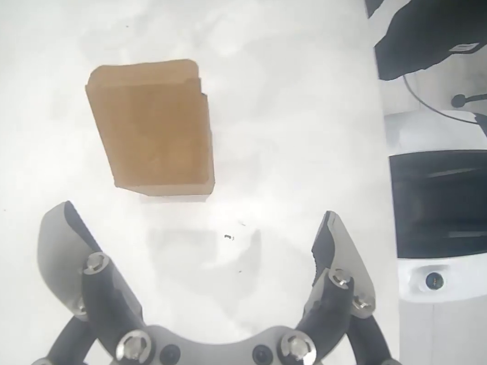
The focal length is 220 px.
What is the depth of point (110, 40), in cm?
28.3
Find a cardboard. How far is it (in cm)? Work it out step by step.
Location: (151, 116)
Edges: (99, 134), (209, 126)
Span in pixels = √((209 − 99)² + (134 − 126)²) = 110 px
Actual span ≈ 8.6 cm
Depth = focal length × actual span / span in pixels = 220 × 8.6 / 110 = 17.2 cm
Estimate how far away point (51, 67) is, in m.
0.280
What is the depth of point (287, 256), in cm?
26.4
